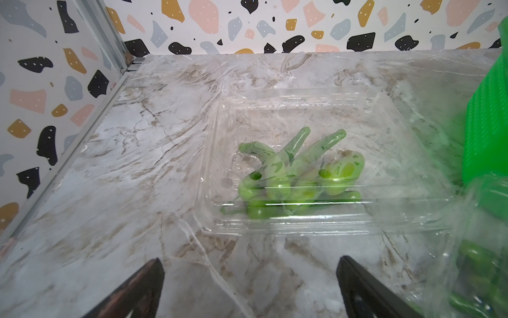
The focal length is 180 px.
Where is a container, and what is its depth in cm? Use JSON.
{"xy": [392, 198], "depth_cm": 18.4}
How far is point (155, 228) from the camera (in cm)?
17.2
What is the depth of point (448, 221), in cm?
16.9
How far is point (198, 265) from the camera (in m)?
0.153
